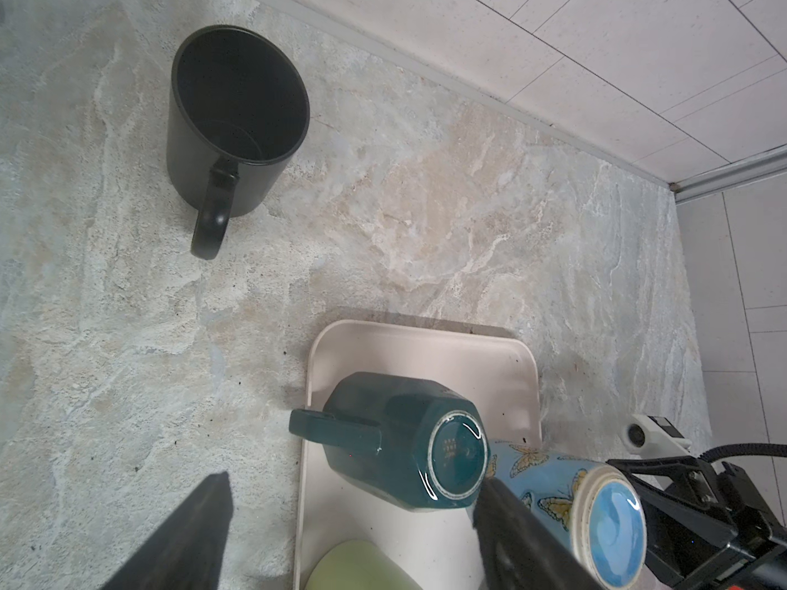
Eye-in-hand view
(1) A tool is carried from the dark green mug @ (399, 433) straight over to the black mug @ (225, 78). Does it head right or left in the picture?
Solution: left
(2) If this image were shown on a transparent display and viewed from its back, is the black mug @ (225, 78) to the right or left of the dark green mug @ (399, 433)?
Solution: right
